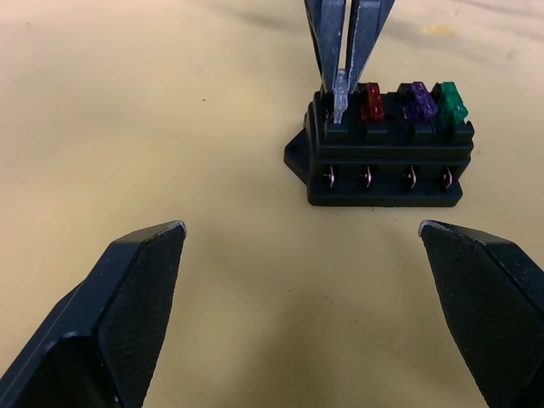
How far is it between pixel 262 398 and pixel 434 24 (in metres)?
0.24

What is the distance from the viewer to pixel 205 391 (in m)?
0.10

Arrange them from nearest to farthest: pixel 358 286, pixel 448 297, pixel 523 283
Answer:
pixel 523 283 → pixel 448 297 → pixel 358 286

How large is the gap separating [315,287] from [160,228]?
0.06 metres

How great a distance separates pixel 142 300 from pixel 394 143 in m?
0.10

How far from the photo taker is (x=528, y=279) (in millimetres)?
64

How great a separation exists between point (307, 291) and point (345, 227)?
32 millimetres

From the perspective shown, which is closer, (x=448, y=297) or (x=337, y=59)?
(x=448, y=297)

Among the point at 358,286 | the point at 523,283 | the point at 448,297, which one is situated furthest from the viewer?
the point at 358,286

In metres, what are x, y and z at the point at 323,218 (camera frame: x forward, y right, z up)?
(0.136, 0.020, -0.006)

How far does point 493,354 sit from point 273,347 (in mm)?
58

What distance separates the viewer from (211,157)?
15.3 cm

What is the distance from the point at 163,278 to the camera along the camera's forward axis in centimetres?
8.4

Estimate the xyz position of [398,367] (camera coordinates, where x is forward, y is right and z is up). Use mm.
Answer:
(99, 37, -48)

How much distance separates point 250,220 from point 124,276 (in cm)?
7.2

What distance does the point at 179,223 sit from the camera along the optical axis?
3.80 inches

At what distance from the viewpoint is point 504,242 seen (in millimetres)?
74

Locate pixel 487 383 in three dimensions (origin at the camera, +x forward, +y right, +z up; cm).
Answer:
(7.1, 4.5, -3.8)

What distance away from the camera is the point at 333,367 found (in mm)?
101

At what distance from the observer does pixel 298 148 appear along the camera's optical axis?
14.9 centimetres

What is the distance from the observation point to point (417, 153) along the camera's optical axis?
0.423ft

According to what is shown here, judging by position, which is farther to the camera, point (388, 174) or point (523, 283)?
point (388, 174)
